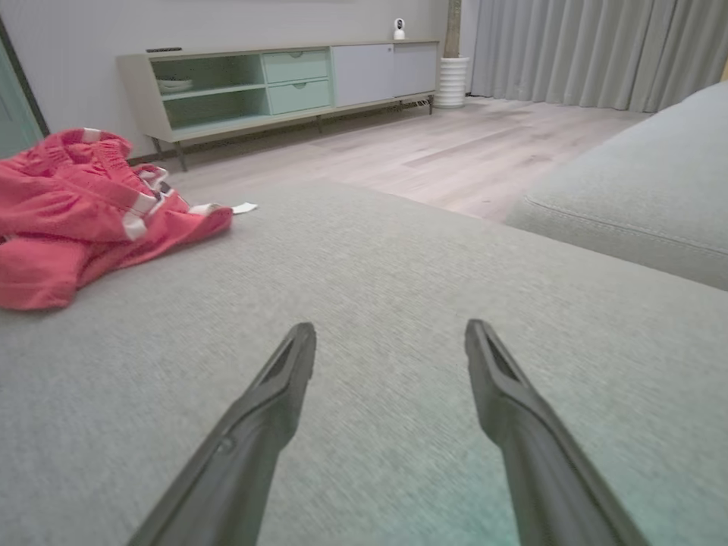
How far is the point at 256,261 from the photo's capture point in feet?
0.877

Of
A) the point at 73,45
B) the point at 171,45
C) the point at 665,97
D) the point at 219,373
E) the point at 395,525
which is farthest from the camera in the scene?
the point at 665,97

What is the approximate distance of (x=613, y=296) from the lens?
0.204 meters

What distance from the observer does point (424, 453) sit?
0.409ft

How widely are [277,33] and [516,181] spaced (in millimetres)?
1688

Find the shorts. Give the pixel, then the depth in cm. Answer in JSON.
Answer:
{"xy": [59, 220], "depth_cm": 25.4}

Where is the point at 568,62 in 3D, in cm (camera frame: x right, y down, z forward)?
(169.7, -174.8, 310.9)

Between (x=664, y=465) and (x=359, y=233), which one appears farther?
(x=359, y=233)

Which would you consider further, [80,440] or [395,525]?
[80,440]

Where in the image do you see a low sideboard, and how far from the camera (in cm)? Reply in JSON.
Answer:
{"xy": [277, 83], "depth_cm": 209.3}

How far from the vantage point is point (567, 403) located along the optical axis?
0.137 meters

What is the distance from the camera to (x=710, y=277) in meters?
0.333

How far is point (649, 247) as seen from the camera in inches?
14.61

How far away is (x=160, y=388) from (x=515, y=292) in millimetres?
187

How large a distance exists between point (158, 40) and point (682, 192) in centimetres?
230.0

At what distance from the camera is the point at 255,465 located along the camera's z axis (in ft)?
0.227

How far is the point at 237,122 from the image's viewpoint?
202.3 centimetres

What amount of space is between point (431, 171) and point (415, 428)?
1683 millimetres

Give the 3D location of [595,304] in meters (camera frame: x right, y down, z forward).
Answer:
(0.127, 0.017, 0.197)
